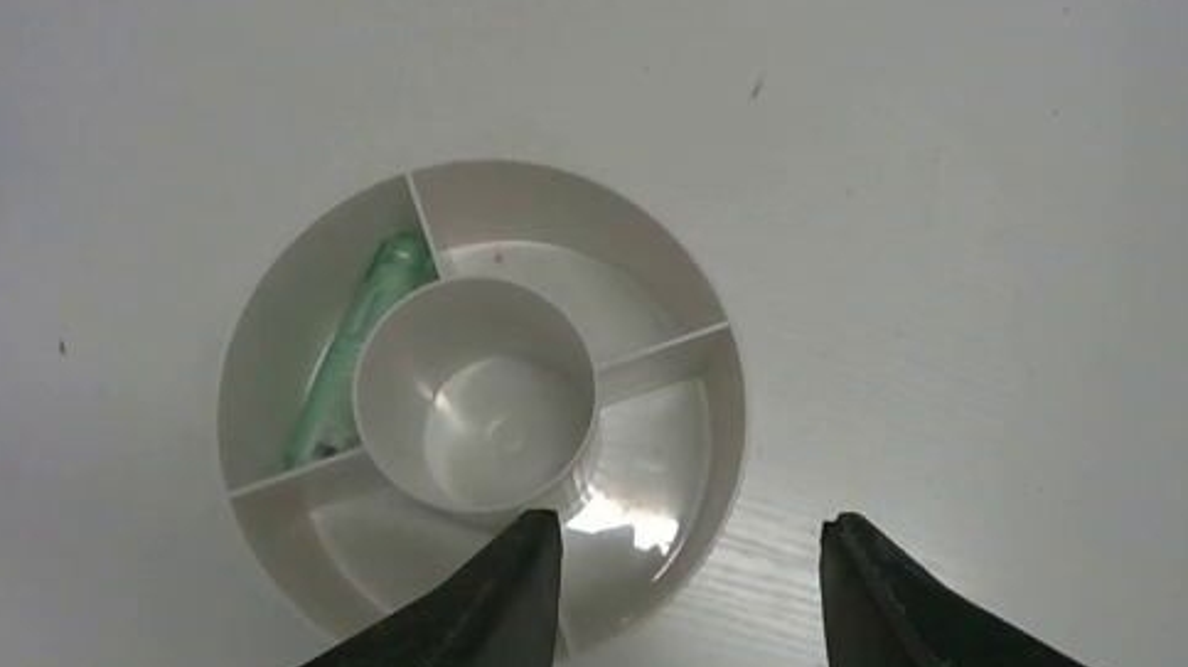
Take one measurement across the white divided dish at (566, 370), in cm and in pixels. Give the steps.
Real span ≈ 14.6 cm
Edges: (222, 388), (745, 416)
Apparent span = sqrt((745 - 222)^2 + (416 - 388)^2) = 524 px
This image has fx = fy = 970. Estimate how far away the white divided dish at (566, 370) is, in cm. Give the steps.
Distance = focal length * real span / apparent span = 970 * 14.6 / 524 = 27.0 cm
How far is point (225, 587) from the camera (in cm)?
34.0
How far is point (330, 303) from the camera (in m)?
0.292
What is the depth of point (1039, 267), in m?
0.398
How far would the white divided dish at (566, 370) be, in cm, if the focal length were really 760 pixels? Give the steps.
Distance = focal length * real span / apparent span = 760 * 14.6 / 524 = 21.2 cm
